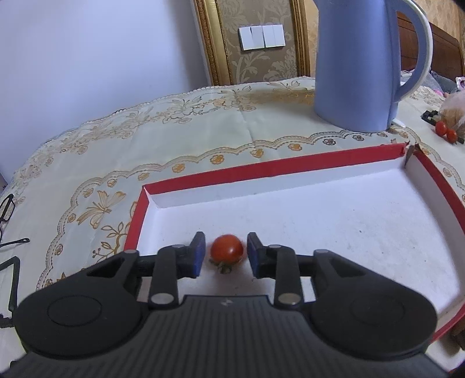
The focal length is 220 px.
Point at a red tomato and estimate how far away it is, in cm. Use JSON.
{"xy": [226, 249], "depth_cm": 15.4}
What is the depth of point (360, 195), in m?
0.191
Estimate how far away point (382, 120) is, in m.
0.262
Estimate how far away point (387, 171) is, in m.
0.205
